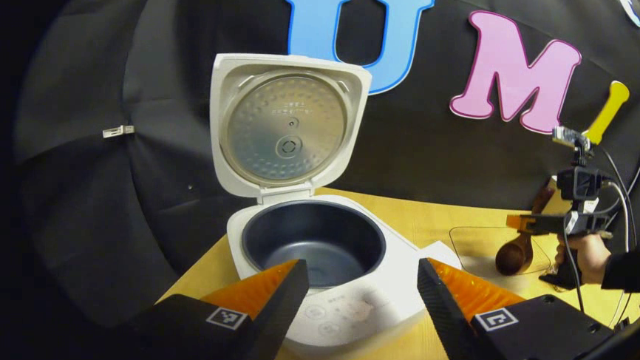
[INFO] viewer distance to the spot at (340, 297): 18.0 centimeters.
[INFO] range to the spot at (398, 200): 71.8 centimeters.
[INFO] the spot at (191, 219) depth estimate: 72.9 centimeters.
